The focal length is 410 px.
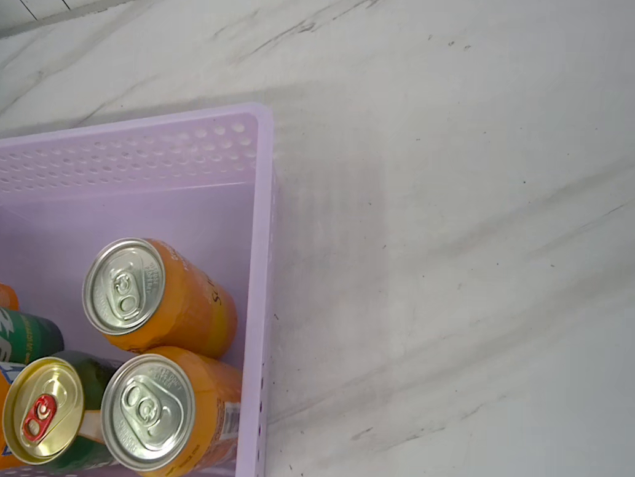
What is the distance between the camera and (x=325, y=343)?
0.308 metres

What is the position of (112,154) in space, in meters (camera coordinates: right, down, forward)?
(-0.171, -0.064, 0.329)

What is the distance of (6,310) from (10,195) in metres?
0.156

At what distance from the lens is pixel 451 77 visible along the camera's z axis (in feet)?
1.211

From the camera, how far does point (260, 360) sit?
0.229 m

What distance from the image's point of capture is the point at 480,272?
0.312 meters

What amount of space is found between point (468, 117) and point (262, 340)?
0.777 ft

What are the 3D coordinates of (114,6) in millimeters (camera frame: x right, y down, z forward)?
(-237, -249, 475)

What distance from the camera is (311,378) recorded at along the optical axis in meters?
0.301

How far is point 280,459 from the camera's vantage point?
0.284 meters

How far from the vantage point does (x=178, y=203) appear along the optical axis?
366mm

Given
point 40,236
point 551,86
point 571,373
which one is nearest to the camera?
point 571,373

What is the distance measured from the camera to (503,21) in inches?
14.94

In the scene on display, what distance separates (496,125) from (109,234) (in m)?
0.338

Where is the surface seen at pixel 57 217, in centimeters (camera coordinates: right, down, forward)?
(-26.1, -2.0, 38.3)

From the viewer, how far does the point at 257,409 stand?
22.0cm

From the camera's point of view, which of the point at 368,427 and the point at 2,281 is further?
the point at 2,281

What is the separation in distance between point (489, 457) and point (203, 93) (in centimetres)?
36.9

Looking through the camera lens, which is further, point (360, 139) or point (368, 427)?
point (360, 139)

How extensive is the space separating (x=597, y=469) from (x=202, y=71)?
0.428 meters

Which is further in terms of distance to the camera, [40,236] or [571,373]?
[40,236]

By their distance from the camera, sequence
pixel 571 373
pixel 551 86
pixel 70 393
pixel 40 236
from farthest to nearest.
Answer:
pixel 40 236 > pixel 551 86 > pixel 571 373 > pixel 70 393

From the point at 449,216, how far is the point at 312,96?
15.5cm
